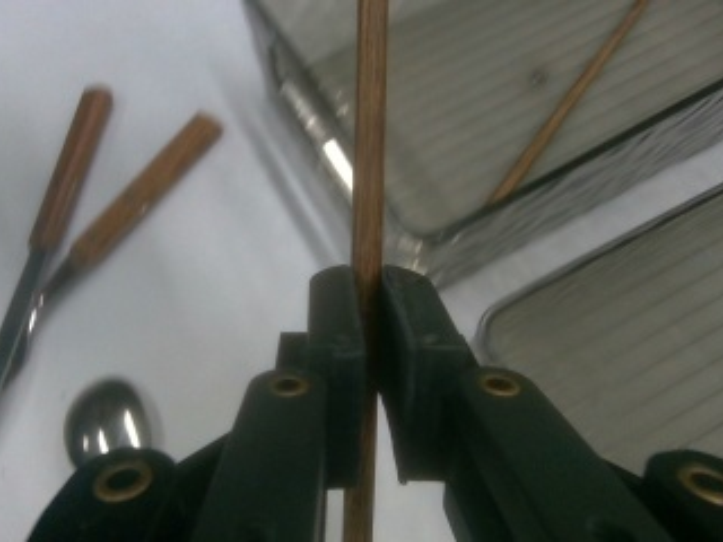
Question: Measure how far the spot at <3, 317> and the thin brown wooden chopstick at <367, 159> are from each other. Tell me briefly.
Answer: Straight line: 22.6cm.

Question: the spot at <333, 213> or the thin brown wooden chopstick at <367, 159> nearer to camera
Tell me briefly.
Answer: The thin brown wooden chopstick at <367, 159> is the nearer one.

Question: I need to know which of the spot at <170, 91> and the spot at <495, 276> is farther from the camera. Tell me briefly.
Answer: The spot at <170, 91> is farther.

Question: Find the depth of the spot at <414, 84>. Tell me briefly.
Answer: It's 26.8cm away.

